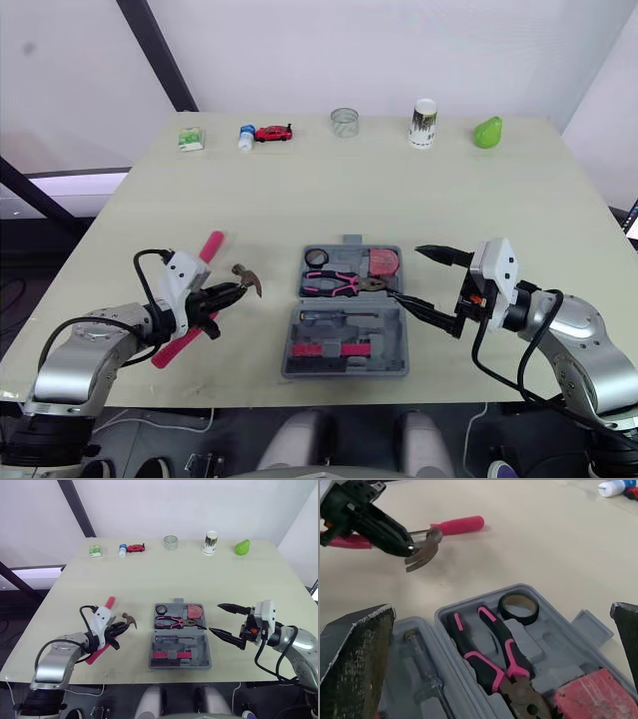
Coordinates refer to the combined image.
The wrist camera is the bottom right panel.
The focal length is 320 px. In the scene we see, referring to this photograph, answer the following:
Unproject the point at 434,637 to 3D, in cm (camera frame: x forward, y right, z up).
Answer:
(30.7, -4.4, -3.7)

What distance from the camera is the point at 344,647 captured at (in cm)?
6.6

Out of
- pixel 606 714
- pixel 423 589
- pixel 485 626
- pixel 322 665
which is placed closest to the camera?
pixel 322 665

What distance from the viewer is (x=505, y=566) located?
0.437m

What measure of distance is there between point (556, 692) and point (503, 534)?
30.8 cm

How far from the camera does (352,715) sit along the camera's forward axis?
68mm

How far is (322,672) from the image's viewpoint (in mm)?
60

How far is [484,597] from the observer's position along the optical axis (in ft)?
1.144

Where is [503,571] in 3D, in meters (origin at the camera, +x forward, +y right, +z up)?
(0.426, 0.032, 0.039)

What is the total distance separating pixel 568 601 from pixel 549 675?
12.9 cm

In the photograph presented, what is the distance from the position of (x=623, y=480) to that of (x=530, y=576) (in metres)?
0.374

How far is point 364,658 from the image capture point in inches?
2.96

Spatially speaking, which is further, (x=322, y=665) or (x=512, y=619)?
(x=512, y=619)

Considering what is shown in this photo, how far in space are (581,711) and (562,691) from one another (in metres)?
0.021

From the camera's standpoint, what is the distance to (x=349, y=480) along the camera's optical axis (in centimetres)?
33.0

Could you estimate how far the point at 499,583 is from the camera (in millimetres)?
406

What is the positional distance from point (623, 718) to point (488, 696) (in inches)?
4.17

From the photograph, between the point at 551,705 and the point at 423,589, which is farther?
the point at 423,589

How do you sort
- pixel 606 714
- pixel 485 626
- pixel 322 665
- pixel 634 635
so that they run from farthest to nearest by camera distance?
pixel 485 626 > pixel 606 714 > pixel 634 635 > pixel 322 665

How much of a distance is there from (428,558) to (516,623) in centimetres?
13.5

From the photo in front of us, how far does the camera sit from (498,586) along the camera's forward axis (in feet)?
1.312

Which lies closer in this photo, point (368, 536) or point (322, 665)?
point (322, 665)

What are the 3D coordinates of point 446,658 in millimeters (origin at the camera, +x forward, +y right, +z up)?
(284, -30, -53)
